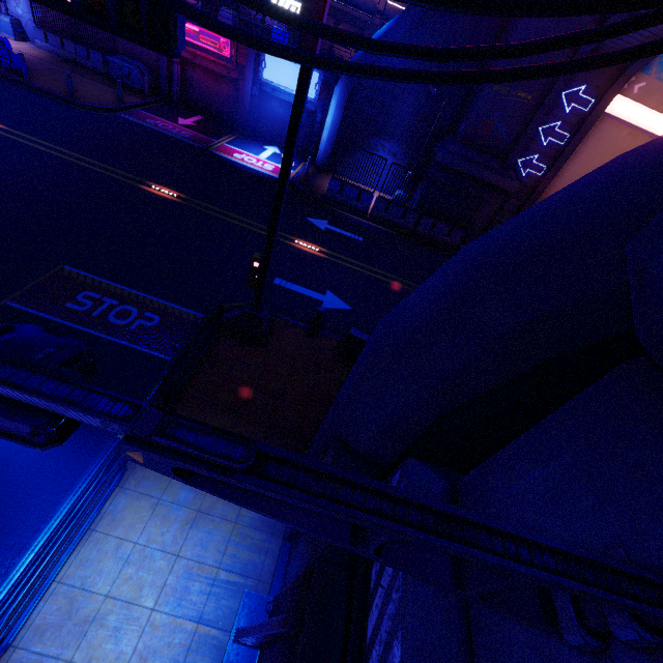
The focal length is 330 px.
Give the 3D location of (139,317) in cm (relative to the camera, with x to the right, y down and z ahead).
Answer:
(-512, -37, 883)

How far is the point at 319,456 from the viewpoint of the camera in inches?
213

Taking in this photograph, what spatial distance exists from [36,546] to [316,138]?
23.6 metres

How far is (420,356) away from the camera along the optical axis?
136 inches

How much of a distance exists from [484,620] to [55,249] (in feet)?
40.8

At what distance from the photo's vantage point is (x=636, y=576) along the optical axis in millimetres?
1400

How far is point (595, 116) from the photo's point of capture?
1458 centimetres

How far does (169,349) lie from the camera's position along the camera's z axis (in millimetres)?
8422

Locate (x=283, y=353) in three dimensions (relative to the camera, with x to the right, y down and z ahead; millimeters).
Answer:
(-1341, 620, 9227)

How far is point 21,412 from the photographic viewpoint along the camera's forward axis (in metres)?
1.13

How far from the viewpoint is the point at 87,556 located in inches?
202

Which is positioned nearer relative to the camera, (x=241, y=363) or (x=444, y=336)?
(x=444, y=336)

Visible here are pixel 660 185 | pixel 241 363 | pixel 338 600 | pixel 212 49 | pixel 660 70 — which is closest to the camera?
pixel 660 185

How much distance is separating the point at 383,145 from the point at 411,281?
10.0 m

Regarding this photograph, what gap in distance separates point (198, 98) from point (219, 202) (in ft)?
42.6

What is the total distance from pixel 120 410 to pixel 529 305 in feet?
9.54

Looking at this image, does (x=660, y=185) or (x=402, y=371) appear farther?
(x=402, y=371)

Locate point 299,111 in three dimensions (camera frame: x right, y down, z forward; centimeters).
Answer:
(-55, -383, 577)

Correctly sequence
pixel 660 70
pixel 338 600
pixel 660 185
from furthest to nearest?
pixel 660 70
pixel 338 600
pixel 660 185

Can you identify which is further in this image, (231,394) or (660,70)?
(660,70)

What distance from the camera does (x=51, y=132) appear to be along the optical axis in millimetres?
14234

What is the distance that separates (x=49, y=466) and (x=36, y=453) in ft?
1.23

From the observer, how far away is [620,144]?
15.9m
